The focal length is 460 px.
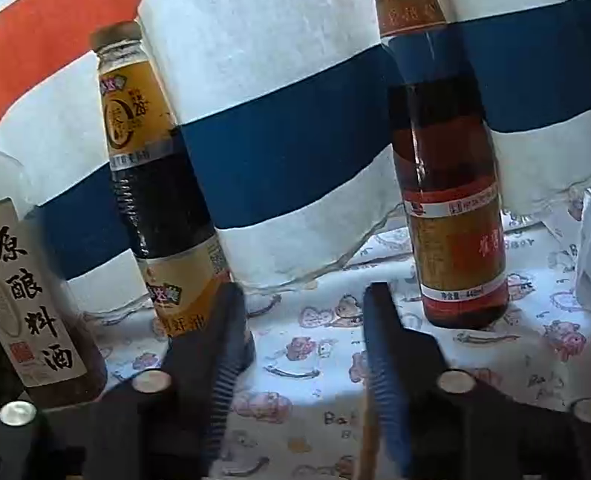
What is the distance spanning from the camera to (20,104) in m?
0.278

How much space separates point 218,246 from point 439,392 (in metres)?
0.232

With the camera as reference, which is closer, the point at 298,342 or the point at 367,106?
the point at 367,106

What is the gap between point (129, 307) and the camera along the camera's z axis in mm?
360

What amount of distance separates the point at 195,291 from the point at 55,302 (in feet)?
0.356

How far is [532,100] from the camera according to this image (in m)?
0.216

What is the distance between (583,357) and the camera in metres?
0.240

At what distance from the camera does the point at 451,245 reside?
272 millimetres

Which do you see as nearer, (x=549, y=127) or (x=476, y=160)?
(x=549, y=127)

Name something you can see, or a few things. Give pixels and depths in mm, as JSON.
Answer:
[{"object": "dark sauce bottles", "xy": [163, 183], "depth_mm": 269}]

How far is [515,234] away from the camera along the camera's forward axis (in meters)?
0.351

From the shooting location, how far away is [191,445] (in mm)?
73

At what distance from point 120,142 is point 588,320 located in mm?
317

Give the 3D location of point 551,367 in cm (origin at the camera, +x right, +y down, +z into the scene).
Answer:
(16.2, 8.7, 25.3)

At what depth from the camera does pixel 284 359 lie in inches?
12.53

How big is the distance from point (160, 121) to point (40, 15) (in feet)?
0.427

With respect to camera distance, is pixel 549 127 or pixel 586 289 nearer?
pixel 549 127

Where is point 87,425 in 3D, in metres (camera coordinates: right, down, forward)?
(-0.038, 0.036, 0.074)
